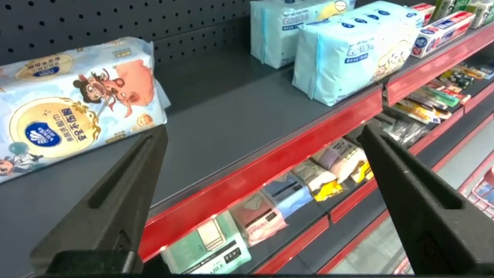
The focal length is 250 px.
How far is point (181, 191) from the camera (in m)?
0.282
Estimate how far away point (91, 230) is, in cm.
7.2
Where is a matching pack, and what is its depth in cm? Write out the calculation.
Pixel: (73, 100)
Opposite edges: (60, 52), (87, 151)
Size in pixels = sqrt((87 - 60)^2 + (151 - 52)^2) = 103 px
Actual size: about 12.1 cm
Distance = focal length * actual size / size in pixels = 250 * 12.1 / 103 = 29.4 cm
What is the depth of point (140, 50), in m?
0.304
